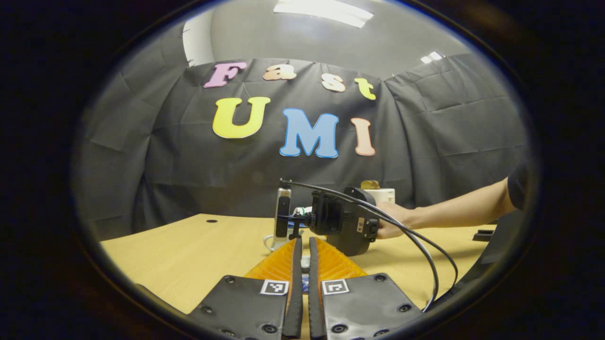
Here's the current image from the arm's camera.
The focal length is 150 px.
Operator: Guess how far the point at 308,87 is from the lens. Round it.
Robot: 0.91 m
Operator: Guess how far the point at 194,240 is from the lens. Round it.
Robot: 0.35 m
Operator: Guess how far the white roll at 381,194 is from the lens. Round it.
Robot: 0.65 m
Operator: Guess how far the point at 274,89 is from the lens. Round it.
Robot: 0.86 m
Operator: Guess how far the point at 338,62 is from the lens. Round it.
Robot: 1.09 m
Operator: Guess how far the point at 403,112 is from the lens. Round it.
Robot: 0.90 m
